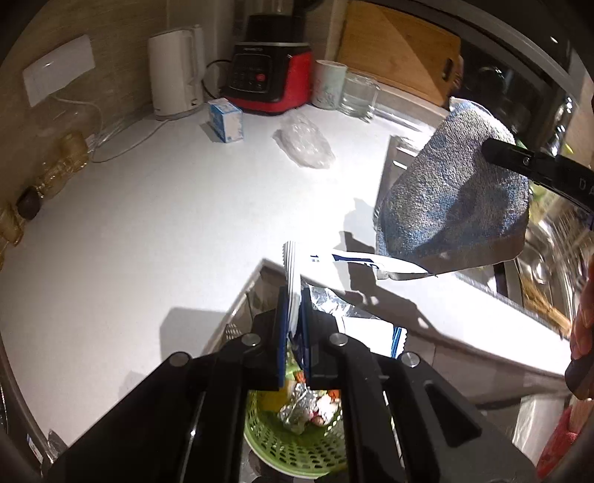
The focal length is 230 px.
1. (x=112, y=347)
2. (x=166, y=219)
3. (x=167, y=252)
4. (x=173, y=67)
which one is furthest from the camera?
(x=173, y=67)

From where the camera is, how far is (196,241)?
0.879ft

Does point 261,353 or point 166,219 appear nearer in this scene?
point 261,353

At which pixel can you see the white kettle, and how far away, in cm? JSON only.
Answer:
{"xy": [176, 73], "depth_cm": 38.5}

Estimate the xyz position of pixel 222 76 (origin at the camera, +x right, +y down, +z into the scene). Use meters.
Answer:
(-0.202, -0.475, 0.506)

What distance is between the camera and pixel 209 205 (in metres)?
0.305

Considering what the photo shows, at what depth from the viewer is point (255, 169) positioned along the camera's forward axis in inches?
14.26

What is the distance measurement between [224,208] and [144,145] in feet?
1.006

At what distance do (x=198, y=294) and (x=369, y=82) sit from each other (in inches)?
24.09

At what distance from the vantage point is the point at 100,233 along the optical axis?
0.258 meters

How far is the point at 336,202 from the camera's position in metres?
0.332

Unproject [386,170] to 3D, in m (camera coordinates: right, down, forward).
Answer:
(0.182, -0.139, 0.403)

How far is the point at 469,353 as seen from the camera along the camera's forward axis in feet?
0.832

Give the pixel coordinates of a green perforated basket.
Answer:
(290,446)

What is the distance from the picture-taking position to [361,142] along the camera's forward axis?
456 mm

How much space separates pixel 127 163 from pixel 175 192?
0.603 feet

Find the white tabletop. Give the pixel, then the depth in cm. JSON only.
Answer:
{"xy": [149, 230], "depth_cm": 27.0}

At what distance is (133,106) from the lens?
46.1cm

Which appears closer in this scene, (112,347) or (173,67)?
(112,347)

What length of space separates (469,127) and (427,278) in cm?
20.6
